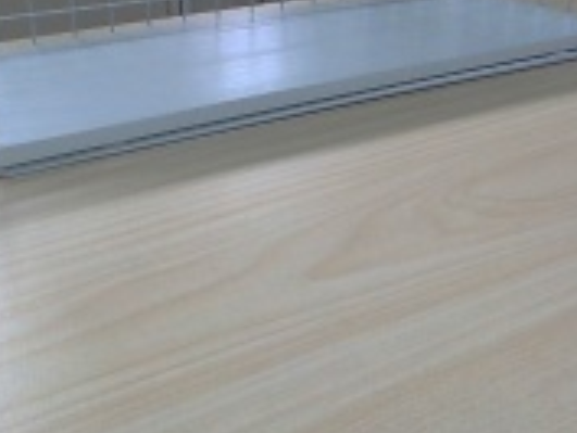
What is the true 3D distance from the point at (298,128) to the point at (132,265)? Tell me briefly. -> Close to 5.3 inches.
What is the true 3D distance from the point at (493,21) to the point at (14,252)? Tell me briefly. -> Close to 15.6 inches.
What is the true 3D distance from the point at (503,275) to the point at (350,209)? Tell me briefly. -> Close to 2.5 inches.
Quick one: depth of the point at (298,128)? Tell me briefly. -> Somewhere near 13.7 inches.
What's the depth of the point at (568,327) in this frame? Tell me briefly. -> Somewhere near 8.6 inches.
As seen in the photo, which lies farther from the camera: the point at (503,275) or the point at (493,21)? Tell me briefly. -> The point at (493,21), I'd say.
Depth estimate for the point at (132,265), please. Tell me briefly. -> It's about 9.5 inches away.
